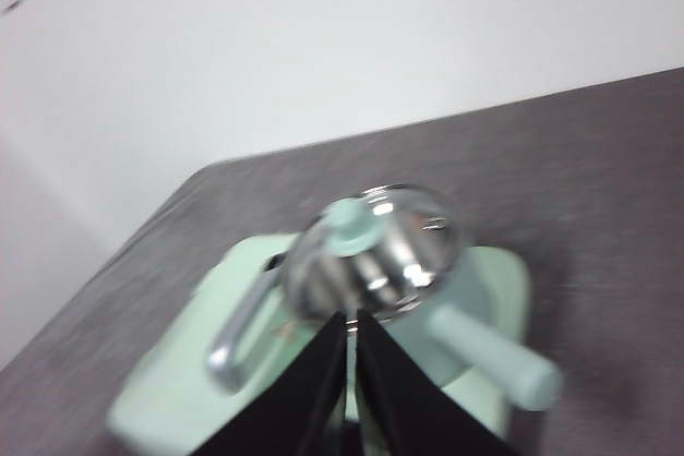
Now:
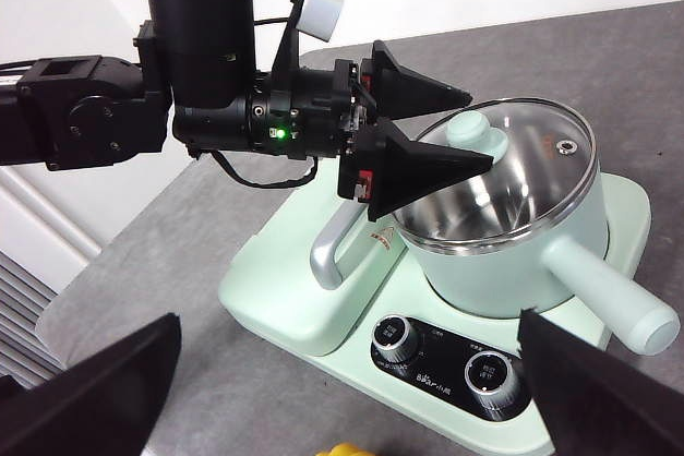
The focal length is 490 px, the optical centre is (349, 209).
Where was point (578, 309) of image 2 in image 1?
[474, 377]
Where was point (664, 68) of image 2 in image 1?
[523, 153]
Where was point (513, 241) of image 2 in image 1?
[400, 316]
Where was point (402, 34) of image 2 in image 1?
[298, 140]
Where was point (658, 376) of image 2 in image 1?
[559, 436]
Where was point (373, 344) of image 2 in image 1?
hidden
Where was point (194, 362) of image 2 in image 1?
out of view
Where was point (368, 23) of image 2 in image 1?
[265, 133]
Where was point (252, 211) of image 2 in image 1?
[150, 327]
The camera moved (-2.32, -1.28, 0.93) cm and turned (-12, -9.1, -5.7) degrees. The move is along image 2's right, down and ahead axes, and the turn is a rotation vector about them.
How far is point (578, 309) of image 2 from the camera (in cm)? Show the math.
In image 1: (474, 377)
Lens distortion: small
Without the rotation = (474, 377) rotated by (12, 9.1, 5.7) degrees = (540, 289)
Disparity in x = 540 - 578 = -38 px
Pixels from centre = 540 - 349 = 191 px
Depth = (focal length · move right - pixels from centre · move ahead) / disparity = (490 · (-2.32) - 191 · 0.93) / (-38) = (-1136.8 - 177.63) / (-38) = -1314.43 / (-38) = 34.6 cm
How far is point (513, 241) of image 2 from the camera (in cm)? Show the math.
In image 1: (400, 316)
Lens distortion: small
Without the rotation = (400, 316) rotated by (12, 9.1, 5.7) degrees = (473, 222)
Disparity in x = 473 - 513 = -40 px
Pixels from centre = 473 - 349 = 124 px
Depth = (focal length · move right - pixels from centre · move ahead) / disparity = (490 · (-2.32) - 124 · 0.93) / (-40) = (-1136.8 - 115.32) / (-40) = -1252.12 / (-40) = 31.3 cm
